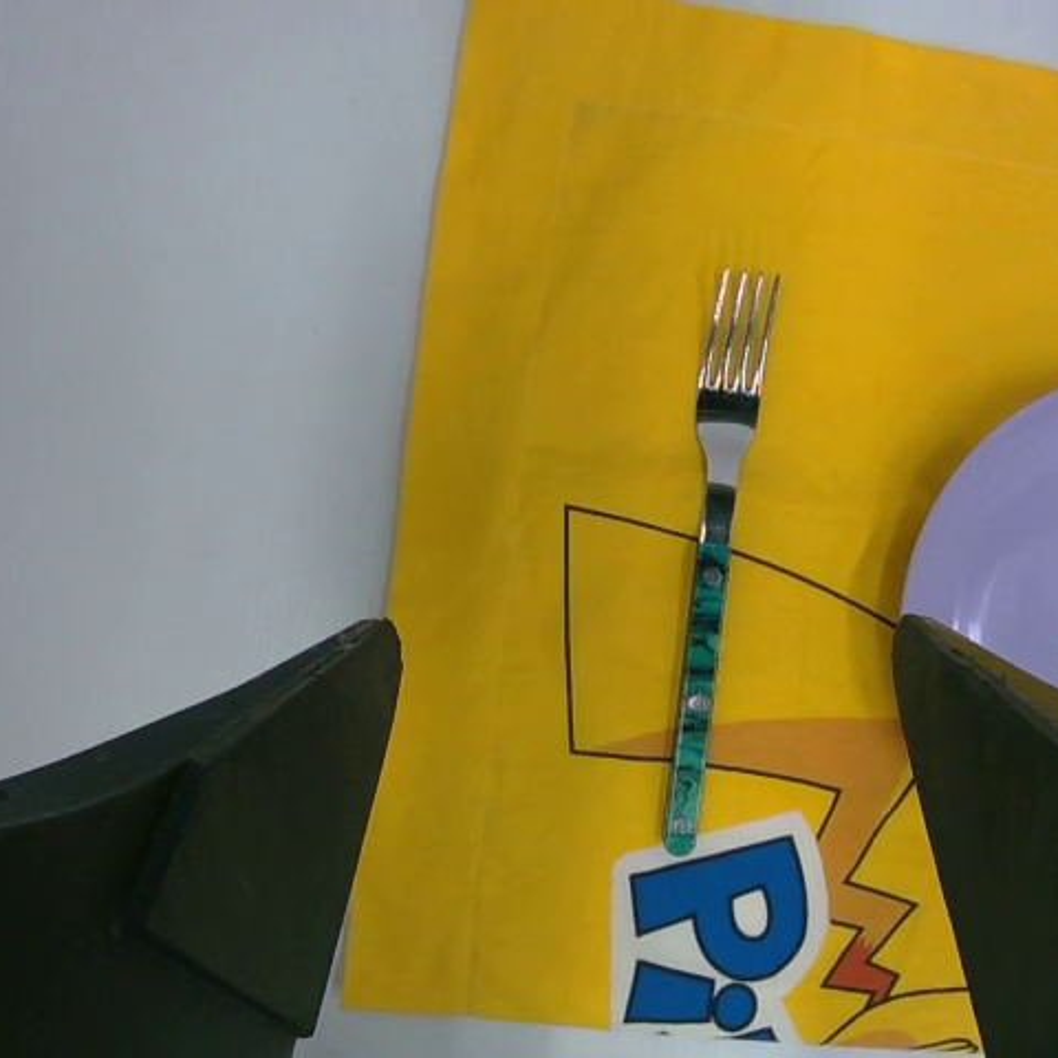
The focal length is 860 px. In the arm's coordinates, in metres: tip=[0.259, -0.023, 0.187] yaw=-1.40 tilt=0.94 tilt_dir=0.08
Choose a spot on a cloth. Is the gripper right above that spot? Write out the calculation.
Cloth: pixel (990, 232)
Spot straight below the gripper: (592, 612)
Gap right in the picture ≈ 0.154 m
Gap up in the picture ≈ 0.147 m
Picture right, in the arm's axes = (cos(yaw), sin(yaw)) = (cos(-1.40), sin(-1.40)) = (0.170, -0.985)
Picture up, in the arm's axes = (-sin(yaw), cos(yaw)) = (0.985, 0.170)
Move = gap right × picture right + gap up × picture up = 0.154 × (0.170, -0.985) + 0.147 × (0.985, 0.170) = (0.171, -0.127) m
New position = tip + move = (0.259, -0.023) + (0.171, -0.127) = (0.430, -0.150) m
Length of the move = √(0.171² + (-0.127)²) = 0.213 m
Lined up (within 0.02 m)? 0.213 ≥ 0.02, so no
